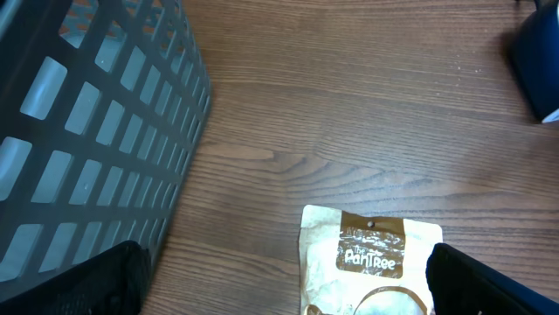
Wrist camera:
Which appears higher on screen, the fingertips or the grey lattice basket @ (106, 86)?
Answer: the grey lattice basket @ (106, 86)
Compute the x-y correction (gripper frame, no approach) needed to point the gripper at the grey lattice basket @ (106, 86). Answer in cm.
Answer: left 10.0 cm and up 3.8 cm
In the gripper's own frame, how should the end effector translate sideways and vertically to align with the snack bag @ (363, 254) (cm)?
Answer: right 9.4 cm and down 16.3 cm
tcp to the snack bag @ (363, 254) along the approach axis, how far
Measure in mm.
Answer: 166 mm
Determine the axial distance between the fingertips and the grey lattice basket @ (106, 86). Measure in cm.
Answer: 9.4 cm
